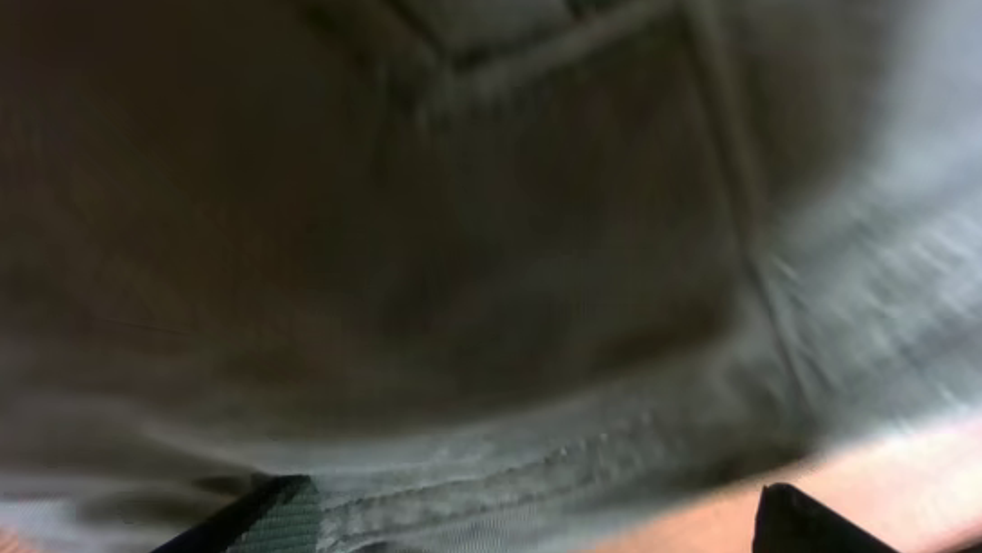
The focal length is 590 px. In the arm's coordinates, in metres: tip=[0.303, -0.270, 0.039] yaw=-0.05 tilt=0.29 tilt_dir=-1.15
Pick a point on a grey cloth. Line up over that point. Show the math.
Grey cloth: pixel (511, 248)
Spot straight below the gripper: (510, 328)
Offset right in the picture ≈ 0.001 m
Offset up in the picture ≈ 0.020 m
Picture right, in the arm's axes = (cos(yaw), sin(yaw)) = (cos(-0.05), sin(-0.05)) = (0.999, -0.050)
Picture up, in the arm's axes = (-sin(yaw), cos(yaw)) = (0.050, 0.999)
Move = offset right × picture right + offset up × picture up = 0.001 × (0.999, -0.050) + 0.020 × (0.050, 0.999) = (0.002, 0.020) m
Goal = tip + move = (0.303, -0.270) + (0.002, 0.020) = (0.305, -0.250) m
Length of the move = √(0.002² + 0.020²) = 0.02010 m
Lined up before moving (within 0.02 m)? 0.02010 ≥ 0.02, so no
